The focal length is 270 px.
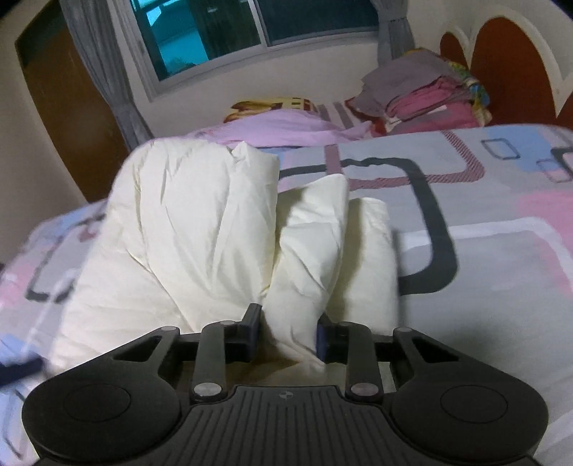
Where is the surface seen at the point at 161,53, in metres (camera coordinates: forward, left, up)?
(1.373, 0.886, 1.377)

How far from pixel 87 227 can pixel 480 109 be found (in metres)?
1.541

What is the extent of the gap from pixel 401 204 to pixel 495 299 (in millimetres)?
166

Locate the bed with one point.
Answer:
(501,272)

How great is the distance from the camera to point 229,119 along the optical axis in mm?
1301

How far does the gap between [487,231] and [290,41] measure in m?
1.715

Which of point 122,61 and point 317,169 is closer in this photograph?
point 317,169

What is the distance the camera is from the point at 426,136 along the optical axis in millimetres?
415

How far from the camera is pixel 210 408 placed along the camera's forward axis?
49 millimetres

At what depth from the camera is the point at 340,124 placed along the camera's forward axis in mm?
1230

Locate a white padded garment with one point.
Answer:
(201, 229)

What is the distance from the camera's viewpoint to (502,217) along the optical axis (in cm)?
24.7

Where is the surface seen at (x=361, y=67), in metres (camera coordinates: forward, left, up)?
(1.391, -0.484, 1.159)

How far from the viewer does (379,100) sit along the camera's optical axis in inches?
43.76

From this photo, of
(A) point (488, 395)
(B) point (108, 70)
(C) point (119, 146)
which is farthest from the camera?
(C) point (119, 146)

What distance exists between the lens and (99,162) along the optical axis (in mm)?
1850

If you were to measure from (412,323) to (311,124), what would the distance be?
25.27 inches

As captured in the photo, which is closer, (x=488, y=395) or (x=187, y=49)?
(x=488, y=395)

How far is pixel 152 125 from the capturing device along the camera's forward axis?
1.684 meters
